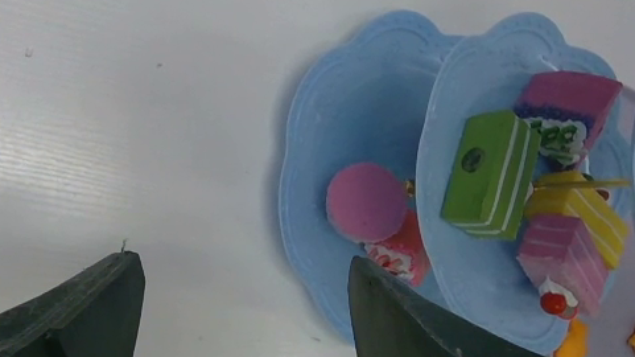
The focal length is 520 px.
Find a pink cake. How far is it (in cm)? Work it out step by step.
Pixel: (559, 255)
Edges: (552, 298), (578, 219)
Apparent size = √((578 − 552)² + (298 − 219)²) = 83 px
Real size ≈ 4.9 cm
Depth = focal length × real size / apparent size = 520 × 4.9 / 83 = 30.7 cm
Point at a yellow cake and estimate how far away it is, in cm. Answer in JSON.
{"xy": [581, 202], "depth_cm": 30.6}
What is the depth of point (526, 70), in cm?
32.1
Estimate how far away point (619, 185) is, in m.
0.319
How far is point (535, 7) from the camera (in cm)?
47.8
